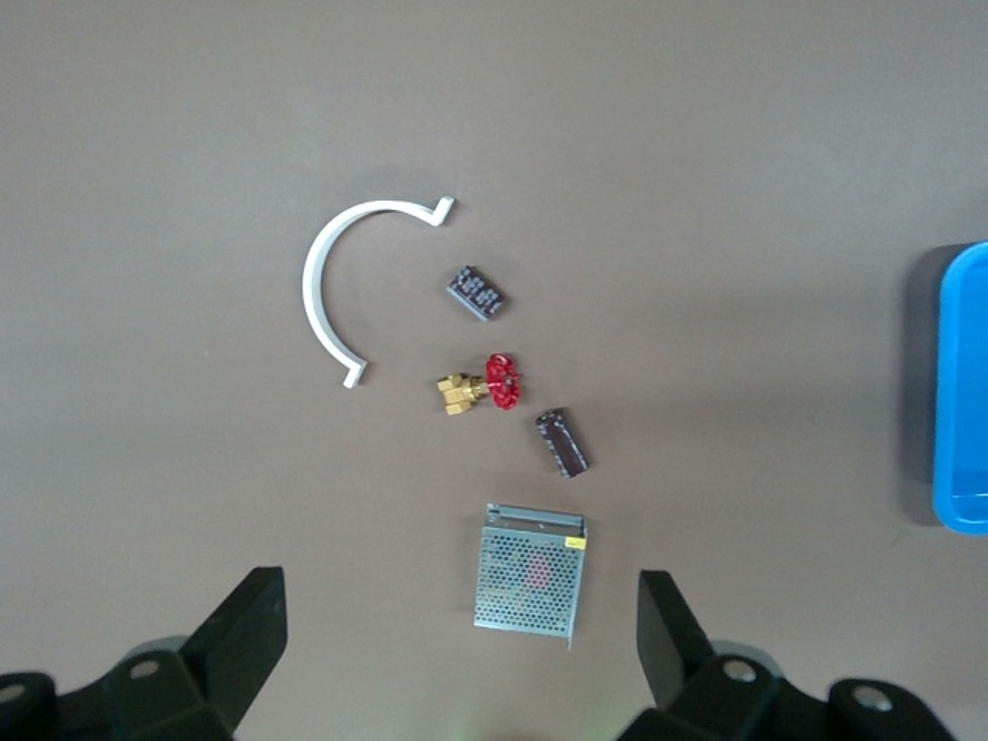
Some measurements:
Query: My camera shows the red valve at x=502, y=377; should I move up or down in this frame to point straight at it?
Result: Up
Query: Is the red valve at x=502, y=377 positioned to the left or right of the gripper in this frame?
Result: Right
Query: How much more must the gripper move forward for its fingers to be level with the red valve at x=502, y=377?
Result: Approximately 380 mm
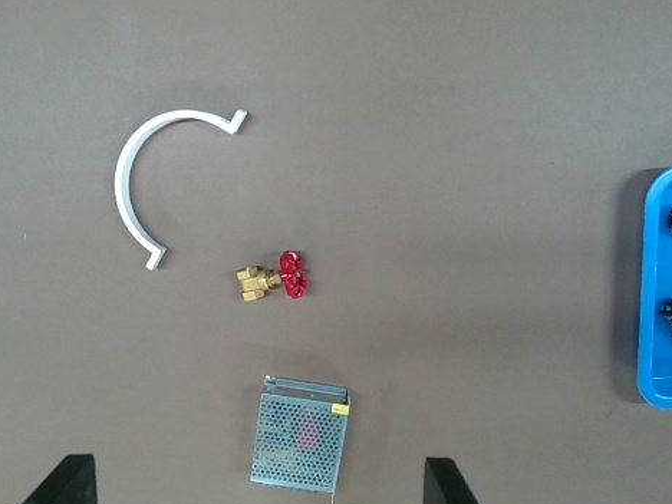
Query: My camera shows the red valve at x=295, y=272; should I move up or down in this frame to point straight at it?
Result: Up
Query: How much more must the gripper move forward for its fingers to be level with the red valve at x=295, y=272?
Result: Approximately 437 mm
